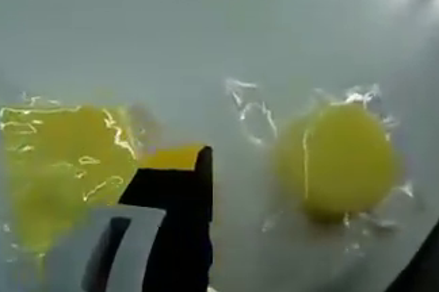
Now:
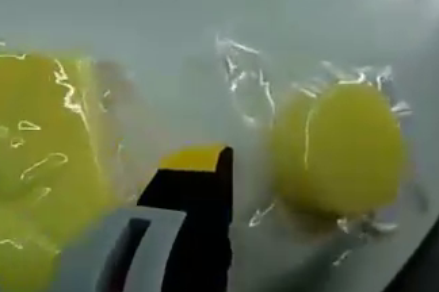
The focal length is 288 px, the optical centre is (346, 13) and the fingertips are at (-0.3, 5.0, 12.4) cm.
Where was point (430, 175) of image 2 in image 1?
[425, 179]
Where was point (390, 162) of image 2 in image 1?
[379, 168]
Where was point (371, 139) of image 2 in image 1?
[360, 150]
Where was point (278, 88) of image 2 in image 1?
[279, 114]
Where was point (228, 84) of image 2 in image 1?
[237, 115]
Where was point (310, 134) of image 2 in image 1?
[308, 149]
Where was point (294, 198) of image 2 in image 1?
[299, 205]
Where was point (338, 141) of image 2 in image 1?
[331, 154]
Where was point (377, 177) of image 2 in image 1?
[368, 181]
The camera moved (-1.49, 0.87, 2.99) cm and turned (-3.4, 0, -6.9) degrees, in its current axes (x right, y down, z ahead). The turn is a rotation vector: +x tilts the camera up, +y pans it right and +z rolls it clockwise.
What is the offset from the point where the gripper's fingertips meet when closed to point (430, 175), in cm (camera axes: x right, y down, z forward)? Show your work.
Same point in image 1: (425, 179)
Lens distortion: too large to triangulate
Depth by eye ≈ 25.0 cm
Right of the camera ≈ 8.5 cm
Down from the camera ≈ 16.4 cm
From the fingertips = (right, down, depth) − fingertips = (8.5, 16.4, 25.0) − (-0.3, 5.0, 12.4) = (8.8, 11.4, 12.6) cm
Is that point where the fingertips would close? no
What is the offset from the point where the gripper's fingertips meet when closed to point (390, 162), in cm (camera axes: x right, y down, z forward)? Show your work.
Same point in image 1: (379, 168)
Lens distortion: too large to triangulate
Depth by eye ≈ 15.4 cm
Right of the camera ≈ 2.6 cm
Down from the camera ≈ 8.9 cm
From the fingertips = (right, down, depth) − fingertips = (2.6, 8.9, 15.4) − (-0.3, 5.0, 12.4) = (2.9, 3.9, 3.0) cm
Is that point where the fingertips would close? no
